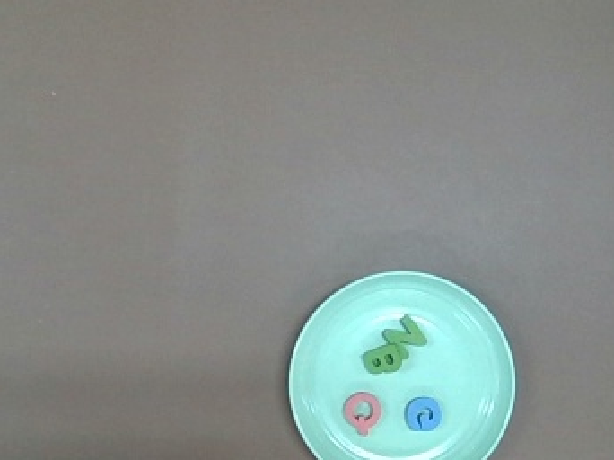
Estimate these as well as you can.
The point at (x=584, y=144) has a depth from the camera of 0.64 m.
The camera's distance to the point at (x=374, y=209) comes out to 0.64 m.
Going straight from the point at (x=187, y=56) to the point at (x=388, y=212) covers 0.23 m.
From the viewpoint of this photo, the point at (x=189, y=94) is 0.65 m away.
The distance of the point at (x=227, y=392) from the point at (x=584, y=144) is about 0.40 m.
